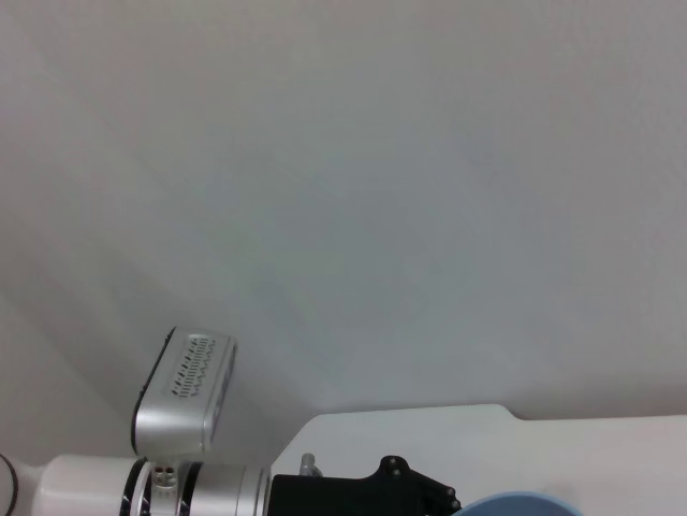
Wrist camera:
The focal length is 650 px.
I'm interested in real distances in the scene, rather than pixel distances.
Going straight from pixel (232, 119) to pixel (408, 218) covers 7 in.
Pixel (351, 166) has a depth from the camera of 22 in.
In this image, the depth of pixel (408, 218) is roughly 22 in.
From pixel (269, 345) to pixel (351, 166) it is 15 in.
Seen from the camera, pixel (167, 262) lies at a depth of 33 in.
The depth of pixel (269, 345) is 34 in.
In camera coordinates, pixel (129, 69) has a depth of 24 in.
